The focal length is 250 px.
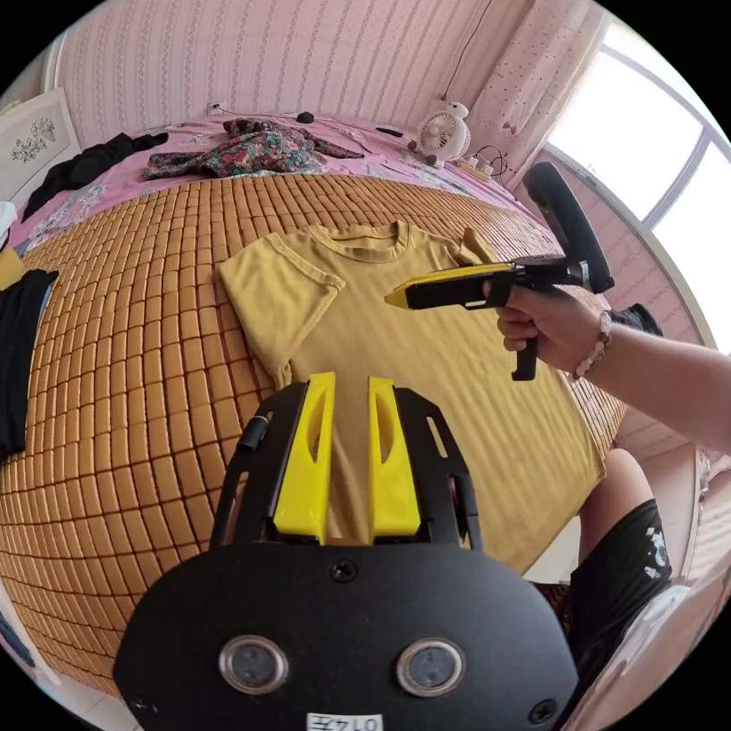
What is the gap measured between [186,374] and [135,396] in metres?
0.065

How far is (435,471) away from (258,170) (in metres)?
0.708

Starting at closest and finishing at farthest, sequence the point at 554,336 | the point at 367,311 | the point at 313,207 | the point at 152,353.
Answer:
the point at 554,336 < the point at 152,353 < the point at 367,311 < the point at 313,207

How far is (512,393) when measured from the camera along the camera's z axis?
0.344 m

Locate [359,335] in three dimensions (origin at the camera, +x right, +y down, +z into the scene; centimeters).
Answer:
(-0.8, -3.8, 31.2)

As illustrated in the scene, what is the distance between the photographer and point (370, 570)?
4.4cm

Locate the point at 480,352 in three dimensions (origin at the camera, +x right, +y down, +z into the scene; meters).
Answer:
(0.176, -0.021, 0.362)

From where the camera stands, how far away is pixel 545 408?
352 mm

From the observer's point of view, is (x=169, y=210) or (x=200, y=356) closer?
(x=200, y=356)

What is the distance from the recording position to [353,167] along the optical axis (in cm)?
60.4

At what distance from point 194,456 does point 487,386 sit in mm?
366

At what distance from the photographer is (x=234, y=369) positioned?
245 mm

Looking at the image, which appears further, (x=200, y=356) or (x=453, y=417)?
(x=453, y=417)

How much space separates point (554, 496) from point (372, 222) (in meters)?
0.576

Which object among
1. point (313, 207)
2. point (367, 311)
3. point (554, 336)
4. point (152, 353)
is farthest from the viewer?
point (313, 207)

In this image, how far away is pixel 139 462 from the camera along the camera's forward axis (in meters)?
0.168

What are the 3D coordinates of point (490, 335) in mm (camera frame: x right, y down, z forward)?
(210, -51, 390)

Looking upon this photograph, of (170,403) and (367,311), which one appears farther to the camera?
(367,311)

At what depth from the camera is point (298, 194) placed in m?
0.453

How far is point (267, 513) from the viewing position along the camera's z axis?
2.32 inches

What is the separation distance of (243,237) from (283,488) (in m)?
0.408

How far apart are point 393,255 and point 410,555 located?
429mm

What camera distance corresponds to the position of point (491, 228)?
2.153ft
